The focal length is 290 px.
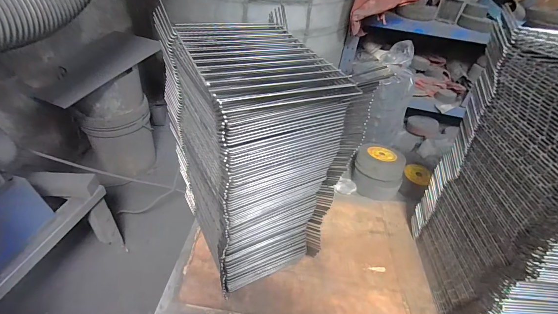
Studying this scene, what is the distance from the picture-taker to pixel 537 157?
42.5 cm

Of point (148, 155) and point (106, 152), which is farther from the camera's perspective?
point (148, 155)

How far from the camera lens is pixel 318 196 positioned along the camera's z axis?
0.552 meters

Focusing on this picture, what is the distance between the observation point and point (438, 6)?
158.6cm

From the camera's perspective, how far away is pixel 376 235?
2.539ft

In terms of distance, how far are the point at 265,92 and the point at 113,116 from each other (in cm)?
109.8

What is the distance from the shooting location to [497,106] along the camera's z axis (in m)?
0.504

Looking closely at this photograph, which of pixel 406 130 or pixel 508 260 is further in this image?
pixel 406 130

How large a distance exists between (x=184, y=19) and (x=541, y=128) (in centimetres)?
135.0

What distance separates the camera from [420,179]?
0.886 meters

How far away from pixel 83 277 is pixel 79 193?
0.329 m

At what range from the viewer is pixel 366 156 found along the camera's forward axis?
0.879 meters

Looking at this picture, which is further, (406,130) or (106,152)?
(406,130)

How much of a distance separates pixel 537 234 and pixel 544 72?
229 millimetres

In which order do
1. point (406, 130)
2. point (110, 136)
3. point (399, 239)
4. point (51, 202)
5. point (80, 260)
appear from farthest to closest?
point (406, 130) > point (110, 136) > point (80, 260) > point (51, 202) > point (399, 239)

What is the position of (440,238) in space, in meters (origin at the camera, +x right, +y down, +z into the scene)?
(0.360, 0.181, 0.654)

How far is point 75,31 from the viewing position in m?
1.549

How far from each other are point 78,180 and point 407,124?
6.017 feet

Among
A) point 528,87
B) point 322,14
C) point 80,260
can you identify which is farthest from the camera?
point 322,14

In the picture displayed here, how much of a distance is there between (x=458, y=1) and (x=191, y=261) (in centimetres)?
181.1

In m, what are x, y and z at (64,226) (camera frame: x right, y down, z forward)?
(-0.666, 0.215, 0.878)

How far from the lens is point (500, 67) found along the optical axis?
0.489 metres

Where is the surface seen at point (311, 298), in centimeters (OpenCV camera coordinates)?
(7.0, 30.3, 62.5)
